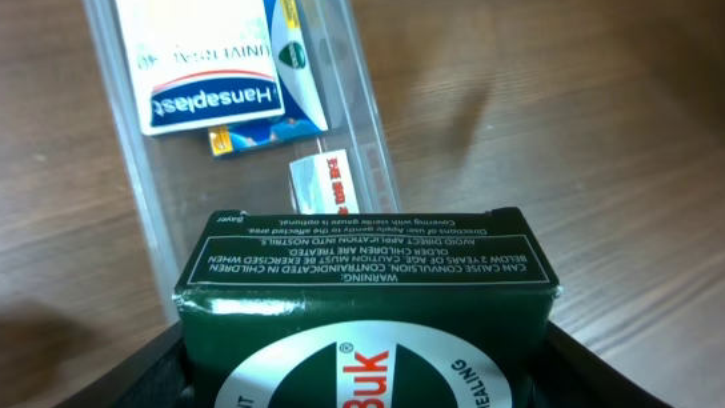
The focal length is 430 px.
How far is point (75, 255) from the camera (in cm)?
27.6
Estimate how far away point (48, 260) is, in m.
0.271
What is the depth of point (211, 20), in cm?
24.4
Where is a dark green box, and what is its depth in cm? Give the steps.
Pixel: (355, 312)
Opposite edges: (179, 310), (549, 310)
Span in the image = 549 − 179 = 370 px
True span ≈ 6.0 cm
Depth = focal length × true span ÷ span in the image = 430 × 6.0 ÷ 370 = 7.0 cm
